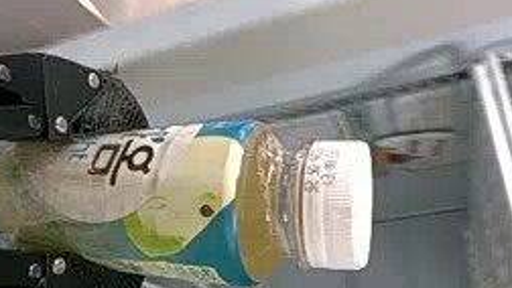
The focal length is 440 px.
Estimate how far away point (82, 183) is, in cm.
14.1
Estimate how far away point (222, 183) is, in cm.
12.6
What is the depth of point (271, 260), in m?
0.141
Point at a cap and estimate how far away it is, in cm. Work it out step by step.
Location: (338, 205)
Edges: (335, 140), (335, 268)
Span in pixels = 268 - 140 = 128 px
True span ≈ 3.9 cm
Distance = focal length × true span / span in pixels = 440 × 3.9 / 128 = 13.4 cm
